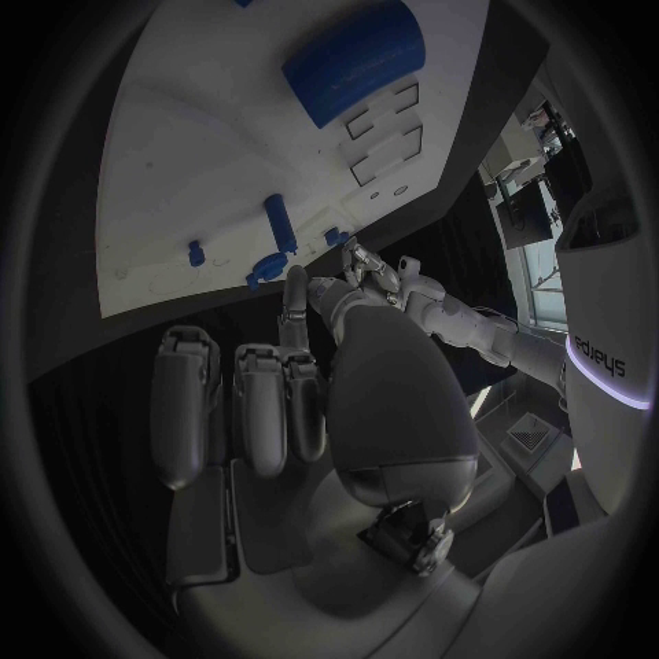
Please verify whether the lens is less than 20 cm from the point at x=317, y=150.
Yes
How far is it from the point at x=172, y=268 over to the point at x=360, y=220 (cm)?
Roughly 28.9 cm
I need to know which of the point at x=206, y=239 and the point at x=236, y=195 is farther from the camera.
The point at x=206, y=239
Camera-wise, the point at x=360, y=220 or the point at x=183, y=181, which is closer?
The point at x=183, y=181
Between the point at x=172, y=268 and the point at x=238, y=176, which is further from where the shot was taken?
The point at x=172, y=268
Estimate, in the real 3D scene, the distance from the point at x=238, y=176 to the point at x=236, y=195. Measure in cm.
Roughly 1.6 cm
So how far is the point at x=317, y=150 from the point at x=183, y=181 (cm)?
Roughly 10.1 cm
